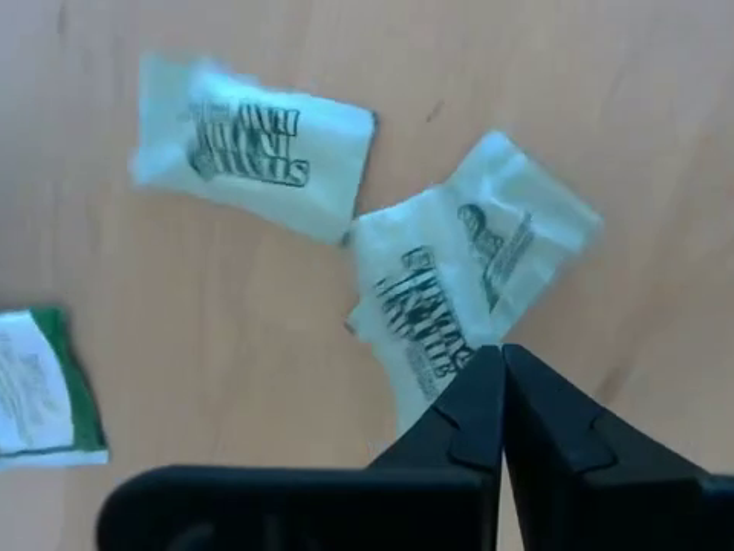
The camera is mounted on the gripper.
Would turning the camera left swing it away from or toward the white sachet at pixel (251, 146)?
toward
Exchanging the white sachet at pixel (251, 146) with the green packet at pixel (37, 418), does the green packet at pixel (37, 418) travel toward the image's left or right side?
right
